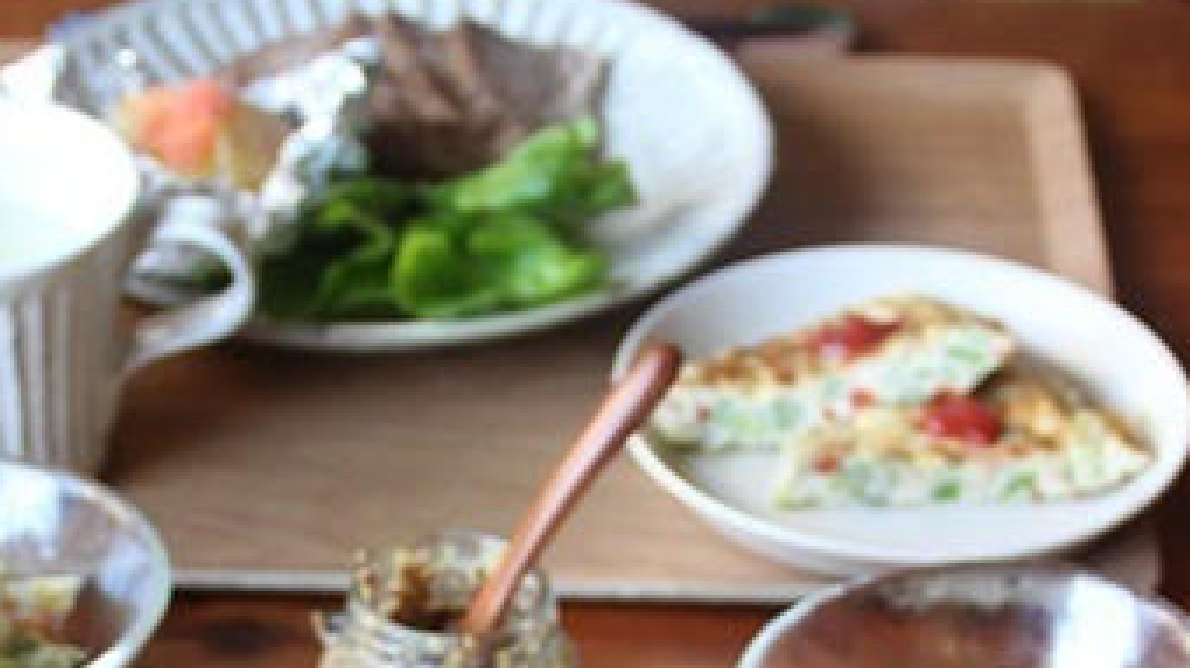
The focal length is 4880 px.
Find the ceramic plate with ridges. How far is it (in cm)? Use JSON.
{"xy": [642, 110], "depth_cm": 139.9}
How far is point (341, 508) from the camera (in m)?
1.238
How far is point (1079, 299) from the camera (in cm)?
128.3
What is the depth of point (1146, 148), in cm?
140.5
